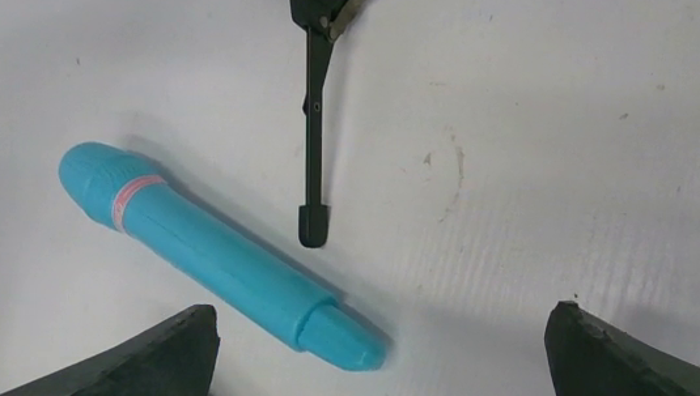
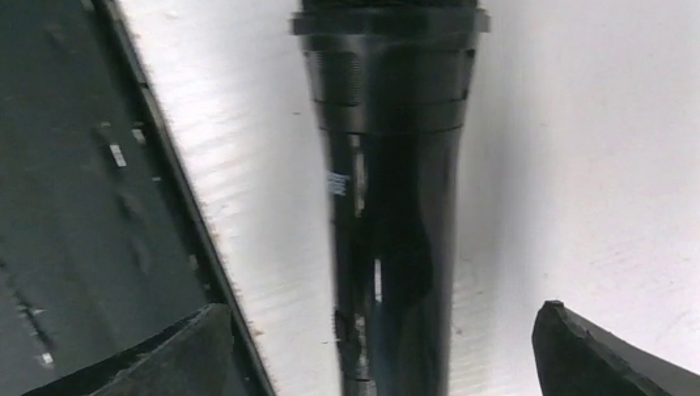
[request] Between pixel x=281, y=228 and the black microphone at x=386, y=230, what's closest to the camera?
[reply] the black microphone at x=386, y=230
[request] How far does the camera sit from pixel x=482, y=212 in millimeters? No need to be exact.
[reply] 189 mm
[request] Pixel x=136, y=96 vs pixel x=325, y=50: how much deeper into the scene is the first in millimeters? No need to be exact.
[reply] 43 mm
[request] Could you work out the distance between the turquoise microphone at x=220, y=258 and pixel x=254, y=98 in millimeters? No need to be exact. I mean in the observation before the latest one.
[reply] 100 mm
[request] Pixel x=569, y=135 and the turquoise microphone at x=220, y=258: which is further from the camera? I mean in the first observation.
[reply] the turquoise microphone at x=220, y=258
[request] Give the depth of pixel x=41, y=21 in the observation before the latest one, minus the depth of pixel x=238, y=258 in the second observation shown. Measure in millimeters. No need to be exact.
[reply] 285 mm
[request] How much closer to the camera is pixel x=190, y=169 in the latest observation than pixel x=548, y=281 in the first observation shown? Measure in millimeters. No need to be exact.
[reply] 38 mm
